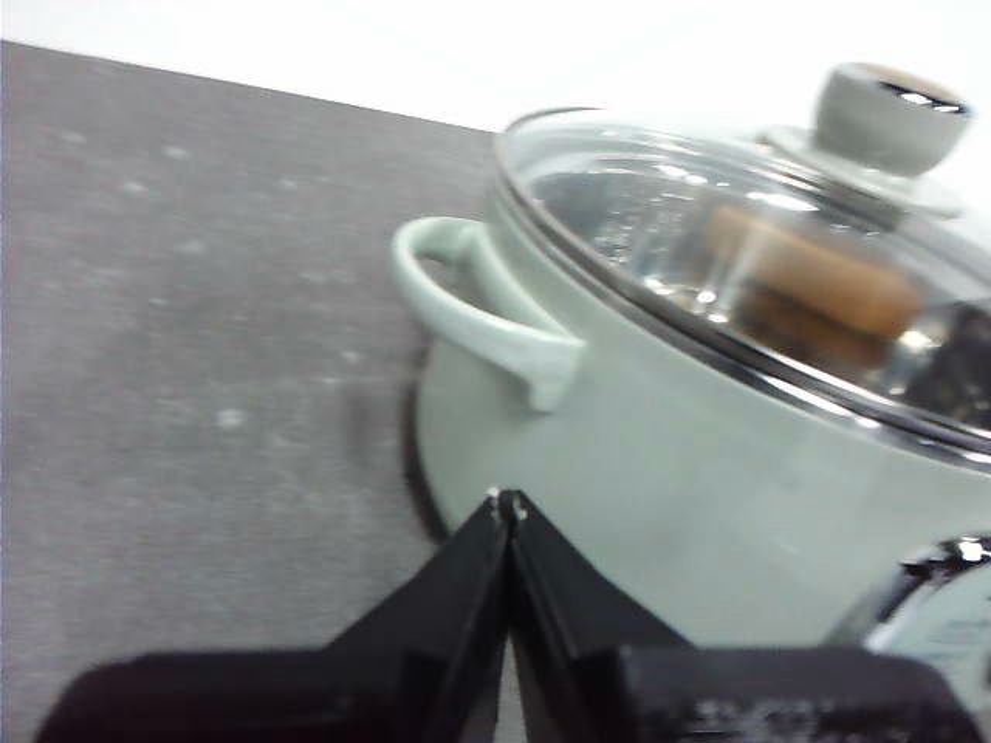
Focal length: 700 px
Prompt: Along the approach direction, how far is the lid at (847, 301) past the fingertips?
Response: Roughly 18.7 cm

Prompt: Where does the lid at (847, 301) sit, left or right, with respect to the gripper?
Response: Right

